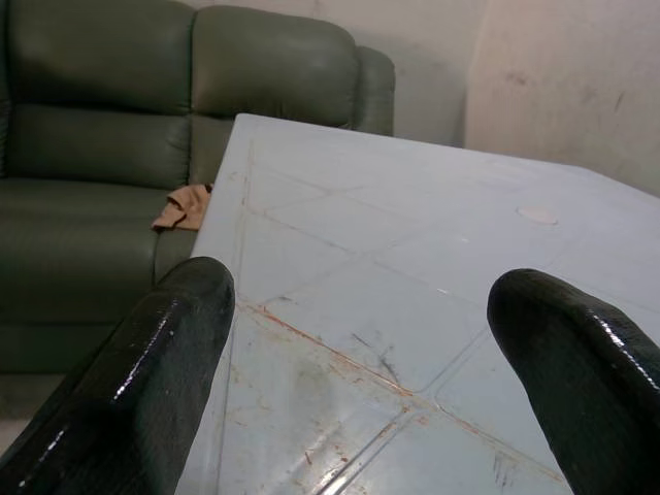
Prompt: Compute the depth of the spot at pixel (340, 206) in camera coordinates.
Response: 0.450 metres from the camera.

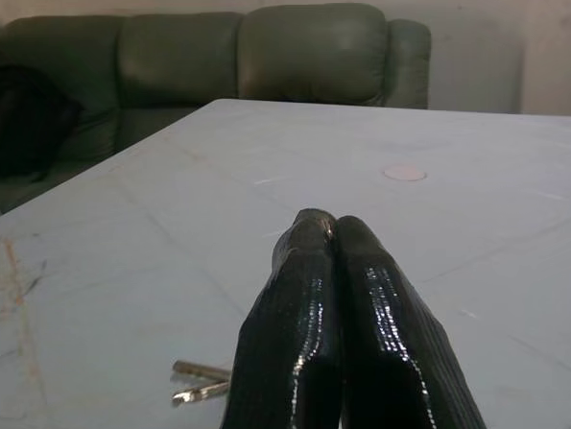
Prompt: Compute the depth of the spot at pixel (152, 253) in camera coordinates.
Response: 0.313 metres from the camera.

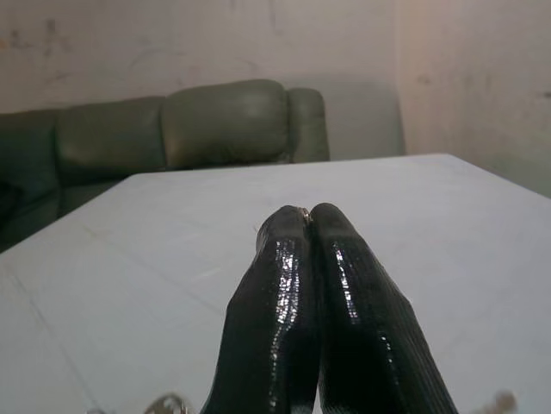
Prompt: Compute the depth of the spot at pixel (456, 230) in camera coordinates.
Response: 0.415 metres from the camera.

